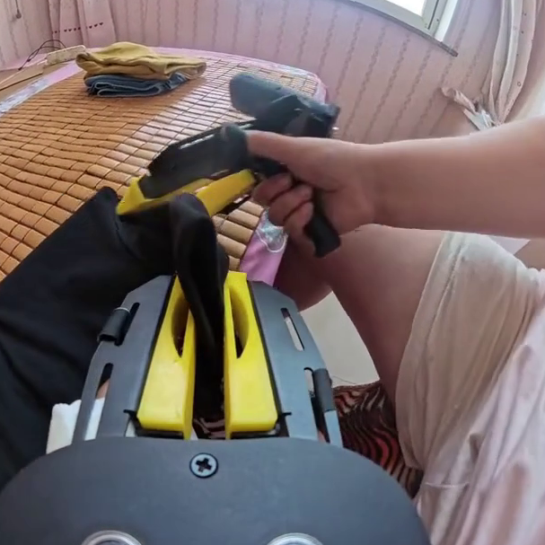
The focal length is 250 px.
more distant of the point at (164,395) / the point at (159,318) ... The point at (159,318)
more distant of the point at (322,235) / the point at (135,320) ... The point at (322,235)
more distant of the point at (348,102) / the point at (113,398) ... The point at (348,102)
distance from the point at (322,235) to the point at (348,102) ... 1.448 metres
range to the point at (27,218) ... 0.229 metres
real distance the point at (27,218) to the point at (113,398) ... 0.352 metres
